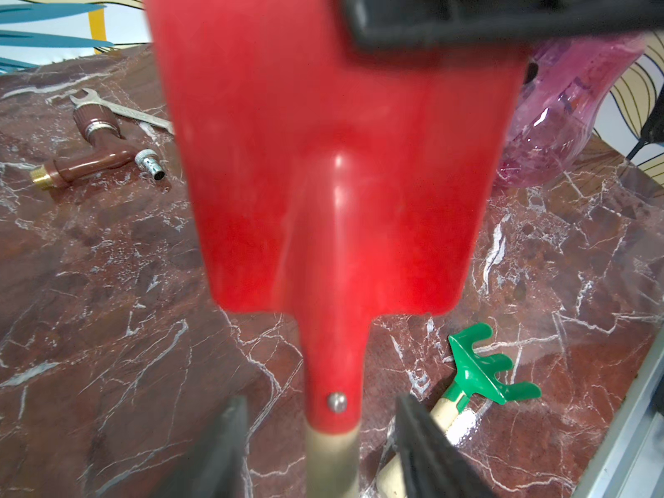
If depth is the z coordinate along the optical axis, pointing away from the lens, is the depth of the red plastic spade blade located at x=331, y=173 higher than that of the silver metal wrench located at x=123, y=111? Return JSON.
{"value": "no"}

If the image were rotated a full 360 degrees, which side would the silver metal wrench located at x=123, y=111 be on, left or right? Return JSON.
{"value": "left"}

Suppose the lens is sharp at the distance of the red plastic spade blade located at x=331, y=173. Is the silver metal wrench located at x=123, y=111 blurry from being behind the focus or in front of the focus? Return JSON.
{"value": "behind the focus"}

